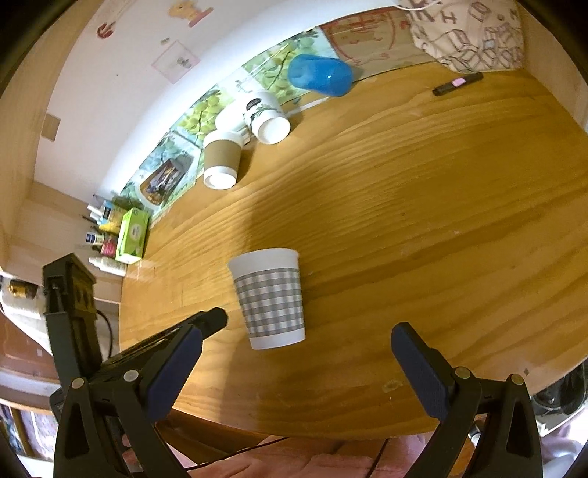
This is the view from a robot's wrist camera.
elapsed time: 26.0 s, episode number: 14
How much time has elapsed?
The elapsed time is 26.0 seconds.
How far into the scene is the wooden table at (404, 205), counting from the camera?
The wooden table at (404, 205) sits about 20.4 centimetres away.
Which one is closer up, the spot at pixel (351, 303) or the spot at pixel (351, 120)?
The spot at pixel (351, 303) is closer.
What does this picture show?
A wide-angle view from above of a wooden table with several cups on it, with black gripper parts at the bottom and sides of the frame.
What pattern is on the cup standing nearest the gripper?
A grey and white checked pattern
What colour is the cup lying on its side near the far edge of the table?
Blue
